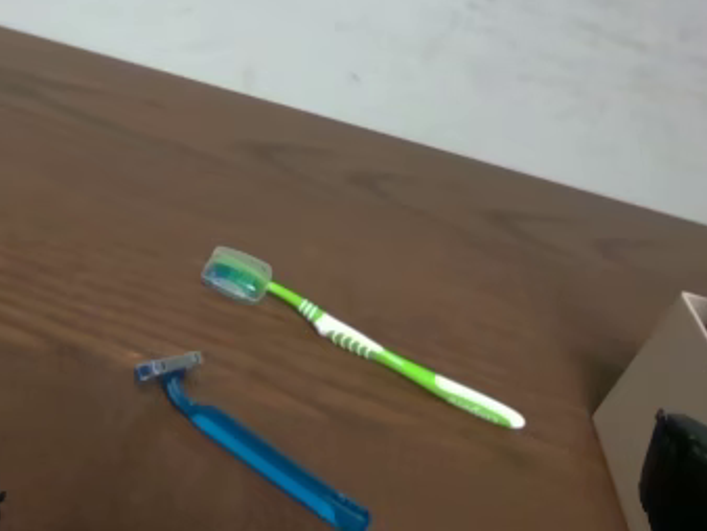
Looking at the wrist feed, should the fingers be moved up or down to point at the blue razor at pixel column 323, row 498?
A) down
B) up
A
What is the fingertip distance to the green toothbrush at pixel column 239, row 274?
A) 3.2 centimeters
B) 13.7 centimeters
C) 28.1 centimeters
D) 6.6 centimeters
C
Tell me how much farther the gripper must advance to line up with the blue razor at pixel column 323, row 498.
A) 12.7 centimeters
B) 7.3 centimeters
C) 4.2 centimeters
A
How far laterally do the gripper fingers have to travel to be aligned with the blue razor at pixel column 323, row 498?
right by 0.8 centimeters
